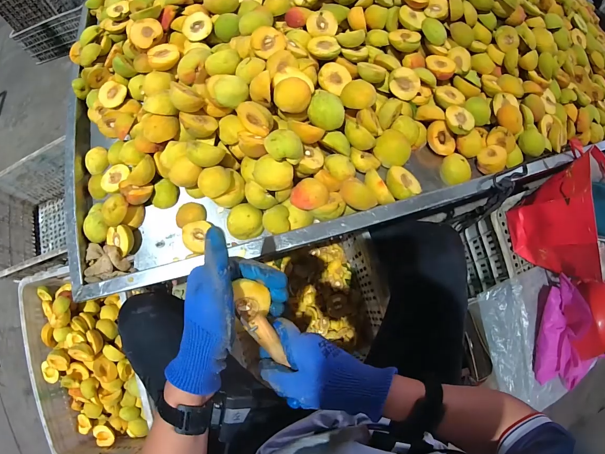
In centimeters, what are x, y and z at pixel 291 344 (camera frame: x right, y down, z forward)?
(-0.8, 11.7, 31.0)

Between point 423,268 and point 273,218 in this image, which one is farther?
point 273,218

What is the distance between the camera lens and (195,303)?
0.915 feet

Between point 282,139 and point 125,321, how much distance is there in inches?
14.04

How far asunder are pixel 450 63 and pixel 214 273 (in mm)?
627

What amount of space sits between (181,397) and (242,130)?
409 mm

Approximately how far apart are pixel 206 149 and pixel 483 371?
862 millimetres

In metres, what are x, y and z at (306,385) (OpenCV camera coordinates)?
(0.009, 0.153, 0.289)

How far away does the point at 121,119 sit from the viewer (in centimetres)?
53.8

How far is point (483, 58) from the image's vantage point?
677 millimetres

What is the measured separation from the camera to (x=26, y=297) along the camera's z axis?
634 mm

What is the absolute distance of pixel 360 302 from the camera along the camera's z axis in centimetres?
84.5

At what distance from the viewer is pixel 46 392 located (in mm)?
588

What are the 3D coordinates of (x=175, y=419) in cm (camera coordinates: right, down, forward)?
(-11.8, 19.3, 26.2)

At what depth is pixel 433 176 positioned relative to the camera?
1.954ft

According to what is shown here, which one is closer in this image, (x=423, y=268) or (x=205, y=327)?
(x=205, y=327)

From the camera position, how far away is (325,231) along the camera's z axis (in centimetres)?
49.9

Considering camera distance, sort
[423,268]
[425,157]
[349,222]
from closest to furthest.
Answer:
[423,268] → [349,222] → [425,157]

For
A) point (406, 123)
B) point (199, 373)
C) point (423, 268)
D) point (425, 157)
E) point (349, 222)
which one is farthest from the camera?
point (425, 157)

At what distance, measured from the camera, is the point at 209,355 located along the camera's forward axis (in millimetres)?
279

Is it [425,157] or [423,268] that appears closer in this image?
[423,268]

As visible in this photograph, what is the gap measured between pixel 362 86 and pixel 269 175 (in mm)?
228

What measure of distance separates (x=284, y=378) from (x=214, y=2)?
2.172 feet
